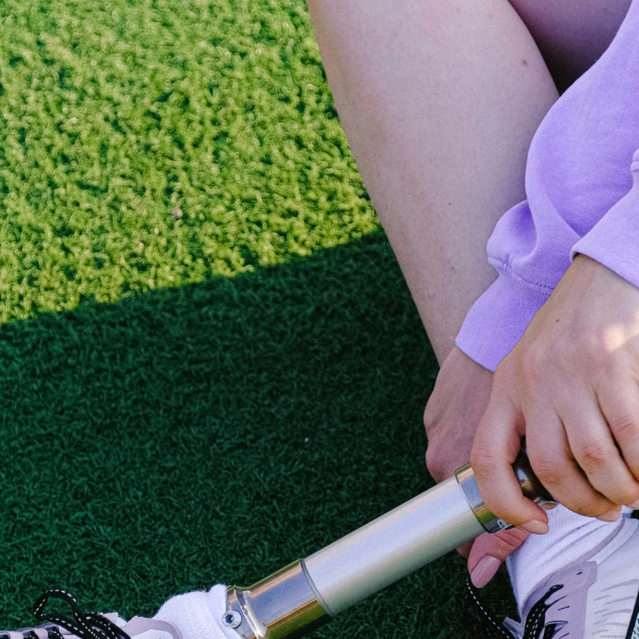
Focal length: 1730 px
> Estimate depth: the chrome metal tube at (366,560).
31.5 inches
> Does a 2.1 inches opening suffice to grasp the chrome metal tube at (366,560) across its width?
yep
